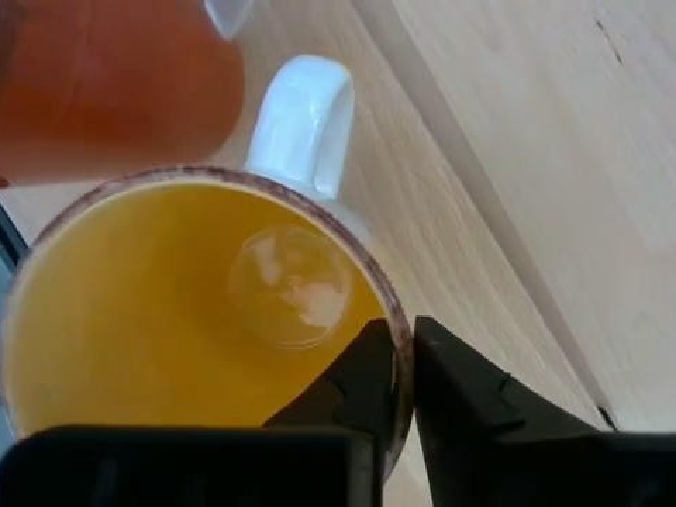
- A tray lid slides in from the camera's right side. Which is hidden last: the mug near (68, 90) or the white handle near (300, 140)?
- the mug
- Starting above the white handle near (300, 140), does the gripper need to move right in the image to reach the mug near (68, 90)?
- no
